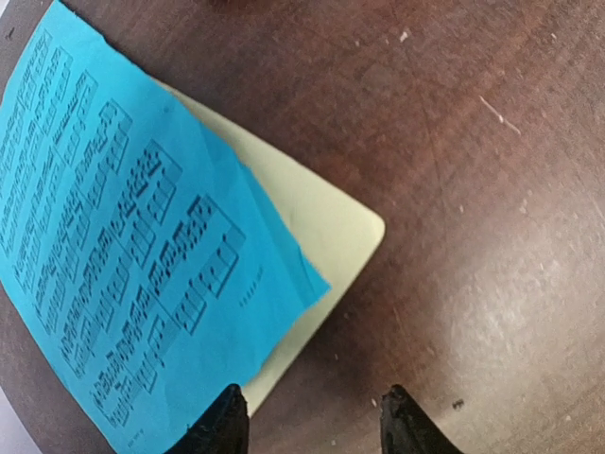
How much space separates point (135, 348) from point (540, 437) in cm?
19.5

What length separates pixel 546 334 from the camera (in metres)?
0.09

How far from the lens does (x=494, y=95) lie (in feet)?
0.29

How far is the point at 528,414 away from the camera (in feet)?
0.31

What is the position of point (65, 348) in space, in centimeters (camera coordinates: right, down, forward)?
(-16.4, 7.5, 16.0)

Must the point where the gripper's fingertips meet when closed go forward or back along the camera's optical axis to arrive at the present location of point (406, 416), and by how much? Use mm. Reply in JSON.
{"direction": "back", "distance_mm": 22}

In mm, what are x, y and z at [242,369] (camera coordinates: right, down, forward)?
(-28, 54, 121)

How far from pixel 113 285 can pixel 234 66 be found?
0.389 ft

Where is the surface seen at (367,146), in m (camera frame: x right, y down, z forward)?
(0.019, -0.031, 0.103)

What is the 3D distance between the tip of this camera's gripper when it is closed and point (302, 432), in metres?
0.04

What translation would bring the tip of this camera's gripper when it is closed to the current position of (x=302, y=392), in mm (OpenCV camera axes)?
(-4, 10, 25)

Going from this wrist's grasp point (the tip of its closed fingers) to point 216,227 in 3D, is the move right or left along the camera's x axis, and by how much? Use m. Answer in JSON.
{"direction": "left", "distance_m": 0.037}

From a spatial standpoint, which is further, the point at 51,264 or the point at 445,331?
the point at 51,264

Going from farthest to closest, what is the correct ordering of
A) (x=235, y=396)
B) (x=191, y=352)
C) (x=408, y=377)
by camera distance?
(x=191, y=352) → (x=408, y=377) → (x=235, y=396)

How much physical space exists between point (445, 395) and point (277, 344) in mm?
68

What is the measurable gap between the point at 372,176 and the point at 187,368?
11.3 centimetres

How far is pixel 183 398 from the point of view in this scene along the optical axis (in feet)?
0.43

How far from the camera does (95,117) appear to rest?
0.437 ft

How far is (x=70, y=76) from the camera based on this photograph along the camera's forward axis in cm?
13.8

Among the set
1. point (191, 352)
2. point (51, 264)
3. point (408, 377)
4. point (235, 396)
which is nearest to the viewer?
point (235, 396)

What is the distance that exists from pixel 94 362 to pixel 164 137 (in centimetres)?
14.0

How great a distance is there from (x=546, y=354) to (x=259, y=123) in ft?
0.46

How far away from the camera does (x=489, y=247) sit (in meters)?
0.10

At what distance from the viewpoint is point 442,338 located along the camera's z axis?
102mm

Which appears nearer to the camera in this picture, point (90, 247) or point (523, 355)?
point (523, 355)

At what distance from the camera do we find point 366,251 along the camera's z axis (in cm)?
10.6

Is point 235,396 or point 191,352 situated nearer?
point 235,396
